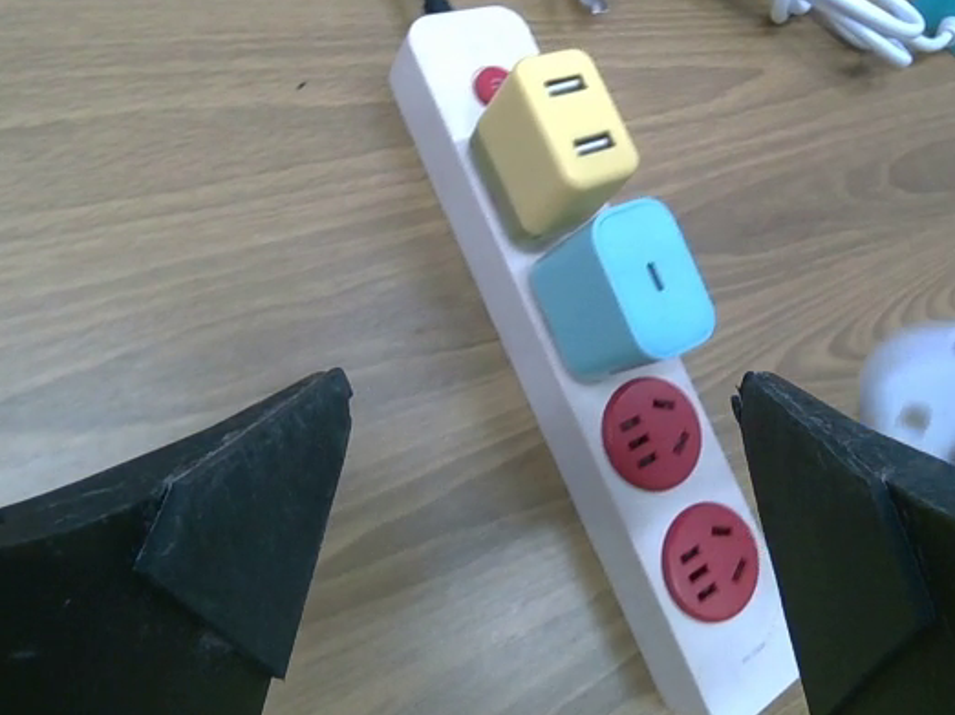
Prompt: Suppose the gripper picks items starting from the bottom of the frame and working up. Which of the white power strip at x=719, y=672 or the yellow adapter at x=553, y=143 does it pick first? Answer in JSON.
Response: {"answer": "the white power strip"}

Prompt: If a scanner read the photo column by column starting from the left, which would it reach first: the yellow adapter at x=553, y=143 or the white power strip at x=719, y=672? Answer in JSON.
Response: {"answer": "the yellow adapter"}

Prompt: If I want to set a napkin beside the yellow adapter at x=553, y=143 on the side facing the white power strip at x=719, y=672, which side of the yellow adapter at x=553, y=143 is that in the image, right or left? Answer in JSON.
Response: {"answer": "right"}

Prompt: After applying np.flipud to the image, which would appear higher, the teal block adapter at x=622, y=297 or the white power strip at x=719, y=672? Answer in JSON.
Response: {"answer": "the white power strip"}

